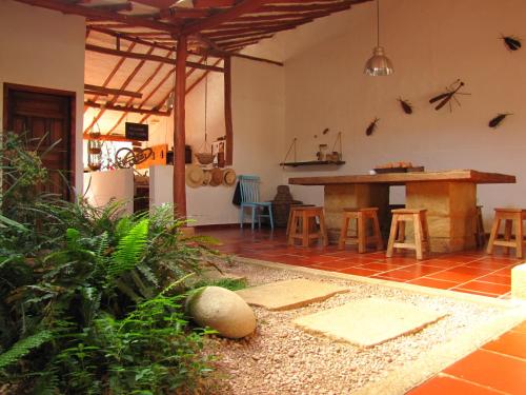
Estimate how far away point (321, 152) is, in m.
7.867
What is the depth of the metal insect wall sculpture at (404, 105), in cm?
672.3
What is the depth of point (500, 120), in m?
5.727
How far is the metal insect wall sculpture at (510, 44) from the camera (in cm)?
559.2
